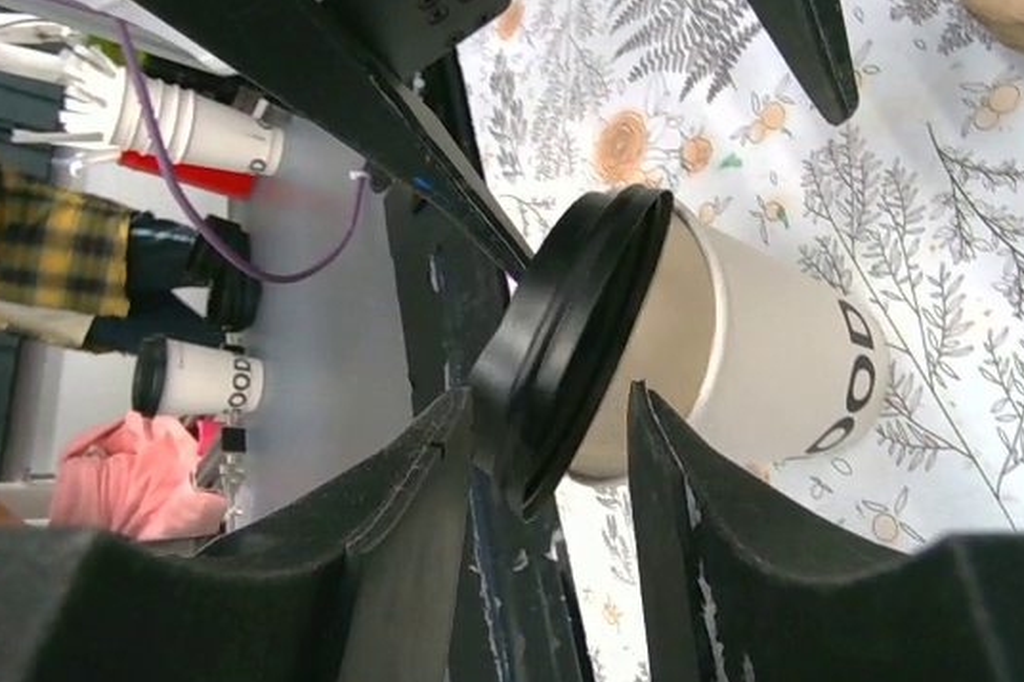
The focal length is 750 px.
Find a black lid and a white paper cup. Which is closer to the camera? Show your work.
Black lid: at (545, 369), depth ≈ 16.6 cm
White paper cup: at (184, 379), depth ≈ 77.5 cm
Compare the depths: 16.6 < 77.5
Closer: black lid
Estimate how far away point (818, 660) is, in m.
0.051
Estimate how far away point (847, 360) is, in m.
0.239
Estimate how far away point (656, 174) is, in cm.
37.7
